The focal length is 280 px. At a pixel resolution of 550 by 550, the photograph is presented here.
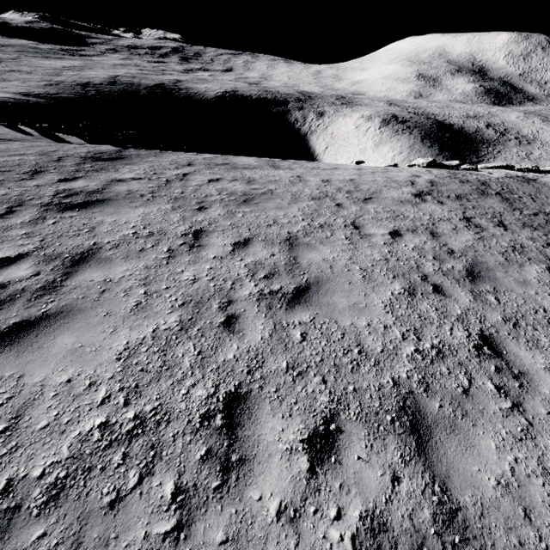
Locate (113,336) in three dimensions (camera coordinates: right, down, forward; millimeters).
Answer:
(-2204, 836, 3742)

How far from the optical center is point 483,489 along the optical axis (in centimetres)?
275

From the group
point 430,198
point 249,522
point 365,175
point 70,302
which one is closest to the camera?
point 249,522

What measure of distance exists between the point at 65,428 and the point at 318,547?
2.63 meters

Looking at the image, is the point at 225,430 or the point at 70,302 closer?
the point at 225,430

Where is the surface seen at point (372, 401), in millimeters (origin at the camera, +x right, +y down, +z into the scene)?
(1199, 1558, 3381)

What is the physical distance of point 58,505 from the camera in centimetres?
232

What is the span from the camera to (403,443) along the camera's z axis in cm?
302

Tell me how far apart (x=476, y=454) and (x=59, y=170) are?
37.4 feet

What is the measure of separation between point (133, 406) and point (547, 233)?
38.2 feet

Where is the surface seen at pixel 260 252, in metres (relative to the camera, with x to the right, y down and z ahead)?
(-0.30, -0.48, 5.85)

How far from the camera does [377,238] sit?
6945 mm

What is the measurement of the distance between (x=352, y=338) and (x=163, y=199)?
608 cm

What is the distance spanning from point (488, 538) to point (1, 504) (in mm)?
4211

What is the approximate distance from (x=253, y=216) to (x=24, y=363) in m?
5.30

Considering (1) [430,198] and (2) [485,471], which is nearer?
(2) [485,471]

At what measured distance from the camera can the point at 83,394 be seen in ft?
10.1

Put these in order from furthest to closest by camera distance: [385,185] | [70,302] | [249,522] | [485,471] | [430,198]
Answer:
[385,185] → [430,198] → [70,302] → [485,471] → [249,522]

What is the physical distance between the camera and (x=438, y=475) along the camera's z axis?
9.21 ft

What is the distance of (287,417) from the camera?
3121 millimetres

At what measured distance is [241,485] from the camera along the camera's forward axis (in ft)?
8.42

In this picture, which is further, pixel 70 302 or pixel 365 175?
pixel 365 175

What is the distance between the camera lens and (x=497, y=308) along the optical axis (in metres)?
5.13
